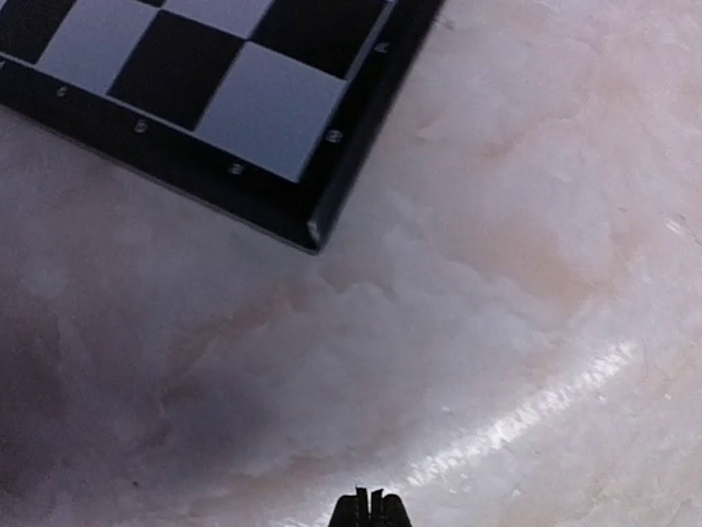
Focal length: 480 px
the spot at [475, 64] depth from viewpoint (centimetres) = 15.0
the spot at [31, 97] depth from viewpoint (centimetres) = 12.2
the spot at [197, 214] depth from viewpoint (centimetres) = 14.1
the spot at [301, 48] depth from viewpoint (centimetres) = 12.9
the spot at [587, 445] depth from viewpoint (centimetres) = 14.7
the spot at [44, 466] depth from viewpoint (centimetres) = 13.2
